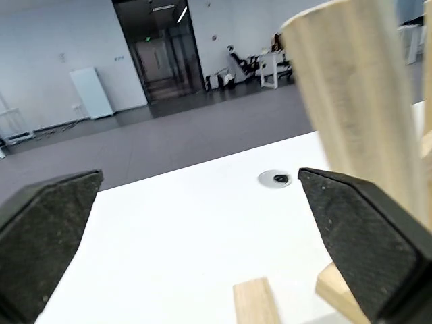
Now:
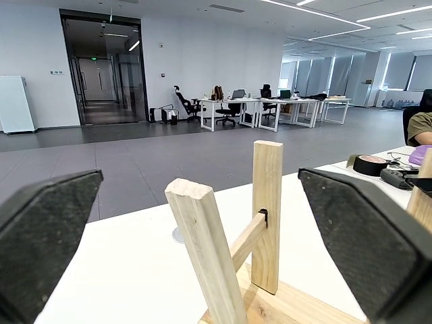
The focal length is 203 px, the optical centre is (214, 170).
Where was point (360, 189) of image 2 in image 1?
on the gripper
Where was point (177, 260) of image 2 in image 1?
[269, 203]
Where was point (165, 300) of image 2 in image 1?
[264, 243]
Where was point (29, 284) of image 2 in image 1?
on the gripper
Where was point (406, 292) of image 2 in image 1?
on the gripper
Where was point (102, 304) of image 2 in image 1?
[195, 244]
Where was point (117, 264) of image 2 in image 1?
[203, 208]
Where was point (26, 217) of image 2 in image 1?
on the gripper
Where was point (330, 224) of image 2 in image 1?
on the gripper
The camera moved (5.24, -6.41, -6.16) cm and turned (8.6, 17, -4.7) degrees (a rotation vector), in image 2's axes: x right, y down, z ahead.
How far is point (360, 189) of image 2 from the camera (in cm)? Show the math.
Same point in image 1: it moves with the camera, so can't triangulate
Depth by eye ~ 6.3 cm
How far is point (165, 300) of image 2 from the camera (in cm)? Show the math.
Same point in image 1: (264, 243)
Lens distortion: small
With the camera's turn undone = (264, 243) rotated by (-8.6, -17, 4.7) degrees = (196, 279)
Shift in x = 196 - 165 = 31 px
Pixels from centre = 196 - 214 = -18 px
Depth = (focal length * move right - pixels from centre * move ahead) / shift = (203 * 5.24 - (-18) * (-6.16)) / 31 = (1063.72 - 110.88) / 31 = 952.84 / 31 = 30.7 cm
